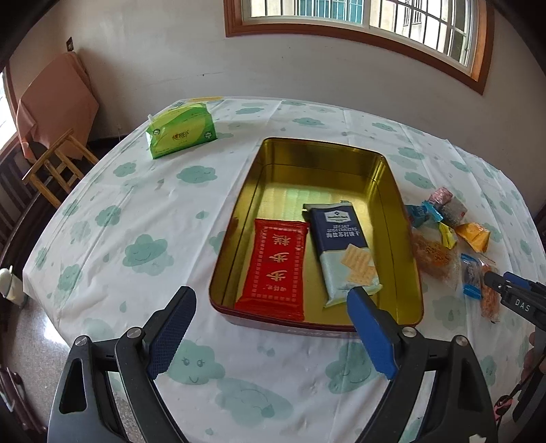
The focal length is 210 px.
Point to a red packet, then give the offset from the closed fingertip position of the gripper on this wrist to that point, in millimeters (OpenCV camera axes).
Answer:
[276, 265], offset (5, -2, 67)

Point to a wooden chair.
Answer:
(58, 167)

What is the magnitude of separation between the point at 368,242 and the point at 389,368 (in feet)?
0.621

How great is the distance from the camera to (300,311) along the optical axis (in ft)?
0.576

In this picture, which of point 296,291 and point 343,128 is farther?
point 343,128

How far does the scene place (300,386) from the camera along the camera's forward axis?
14.4cm

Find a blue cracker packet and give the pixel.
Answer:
(344,245)

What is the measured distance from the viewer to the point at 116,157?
37.3 centimetres

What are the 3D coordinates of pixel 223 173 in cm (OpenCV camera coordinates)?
(-7.2, -8.8, 30.5)

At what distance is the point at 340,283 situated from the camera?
0.181 metres

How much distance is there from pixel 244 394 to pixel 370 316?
13.5 centimetres

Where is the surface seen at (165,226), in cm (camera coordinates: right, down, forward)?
(-13.7, -0.7, 24.8)

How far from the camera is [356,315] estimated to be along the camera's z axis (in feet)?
0.313

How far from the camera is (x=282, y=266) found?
0.649 feet

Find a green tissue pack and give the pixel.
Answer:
(181, 129)

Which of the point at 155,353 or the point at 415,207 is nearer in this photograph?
the point at 155,353

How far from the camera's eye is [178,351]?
0.525ft

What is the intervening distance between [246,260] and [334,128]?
34.4 centimetres

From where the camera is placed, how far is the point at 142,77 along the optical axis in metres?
1.042

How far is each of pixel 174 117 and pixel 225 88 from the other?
101.5 centimetres

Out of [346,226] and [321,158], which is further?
[321,158]

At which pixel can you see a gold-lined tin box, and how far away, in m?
(402, 238), 0.189 m
